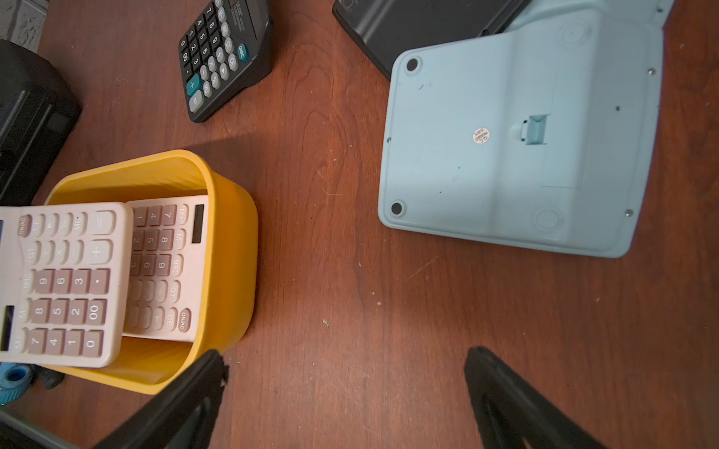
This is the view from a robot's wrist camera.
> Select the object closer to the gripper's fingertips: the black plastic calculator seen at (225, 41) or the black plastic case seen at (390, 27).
black plastic case
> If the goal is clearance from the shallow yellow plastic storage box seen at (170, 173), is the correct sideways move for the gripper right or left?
right
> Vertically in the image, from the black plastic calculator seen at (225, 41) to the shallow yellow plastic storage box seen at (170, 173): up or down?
down
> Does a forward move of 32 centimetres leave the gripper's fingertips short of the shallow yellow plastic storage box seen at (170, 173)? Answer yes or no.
No.
